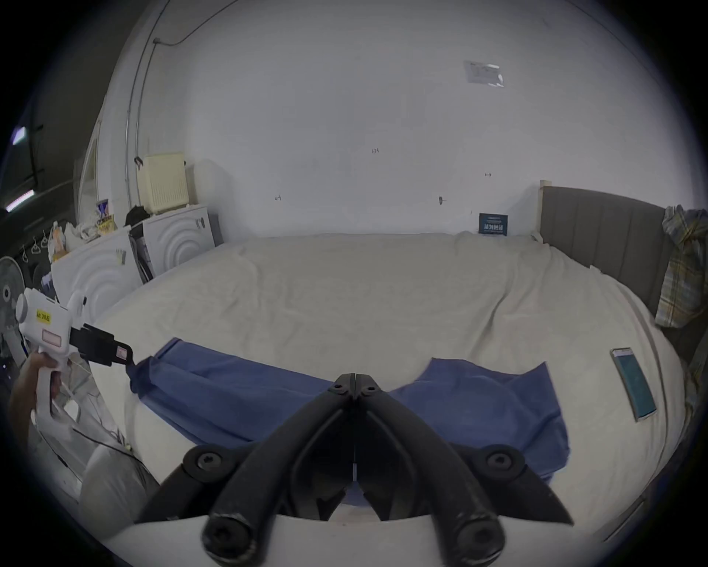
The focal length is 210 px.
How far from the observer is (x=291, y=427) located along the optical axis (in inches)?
2.42

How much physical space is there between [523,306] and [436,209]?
0.83 meters

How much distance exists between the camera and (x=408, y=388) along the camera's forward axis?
225mm

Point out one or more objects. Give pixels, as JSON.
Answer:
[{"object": "plaid garment", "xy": [685, 269]}, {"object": "phone", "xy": [633, 382]}, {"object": "shirt", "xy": [231, 382]}, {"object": "grey headboard", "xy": [597, 238]}]

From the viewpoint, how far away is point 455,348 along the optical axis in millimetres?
293

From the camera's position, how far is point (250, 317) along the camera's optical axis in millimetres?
422

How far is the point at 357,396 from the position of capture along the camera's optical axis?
0.09 m

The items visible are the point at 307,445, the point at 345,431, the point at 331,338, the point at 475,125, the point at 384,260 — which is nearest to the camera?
the point at 307,445

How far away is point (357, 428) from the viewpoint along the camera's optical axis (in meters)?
0.08

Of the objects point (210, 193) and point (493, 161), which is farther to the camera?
point (210, 193)

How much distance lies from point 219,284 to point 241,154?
43.88 inches

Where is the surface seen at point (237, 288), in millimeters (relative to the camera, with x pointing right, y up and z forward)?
(-349, -14, 567)

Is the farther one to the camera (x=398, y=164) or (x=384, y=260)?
(x=398, y=164)

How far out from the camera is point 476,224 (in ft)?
3.29

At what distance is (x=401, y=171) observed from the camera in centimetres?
99.9

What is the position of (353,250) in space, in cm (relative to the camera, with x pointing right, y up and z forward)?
(0.0, 12.8, 80.4)

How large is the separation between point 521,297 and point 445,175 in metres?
0.84

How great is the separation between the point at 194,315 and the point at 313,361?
382mm
